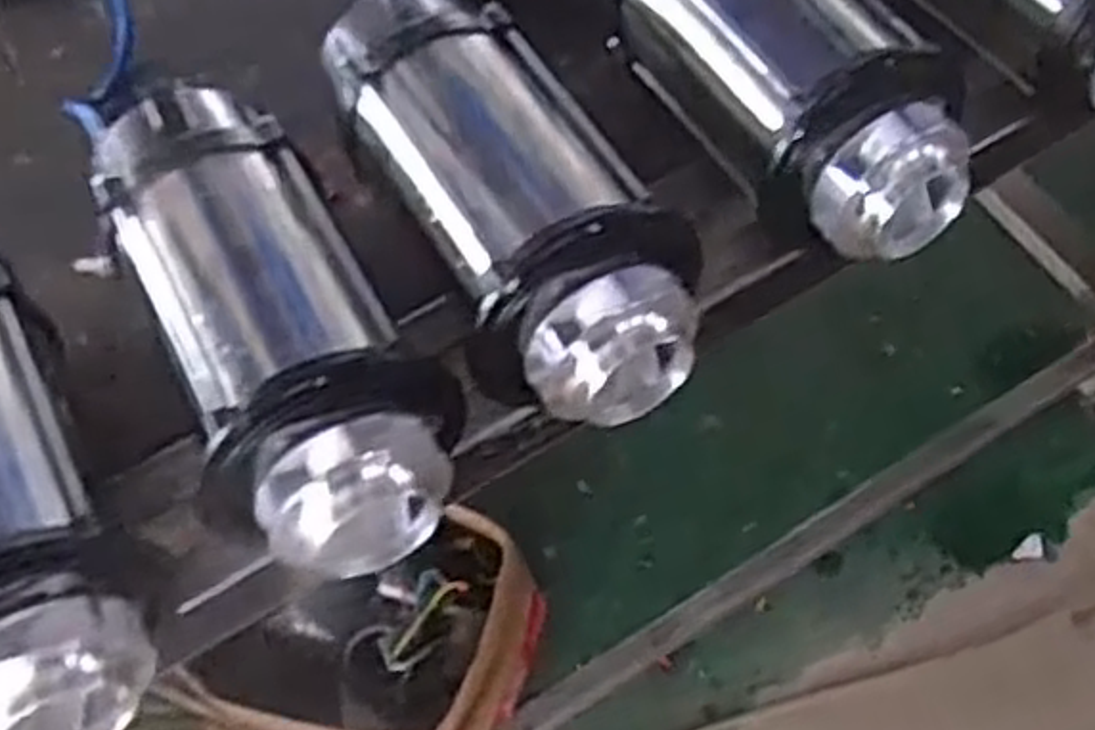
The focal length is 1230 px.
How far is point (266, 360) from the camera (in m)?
0.64
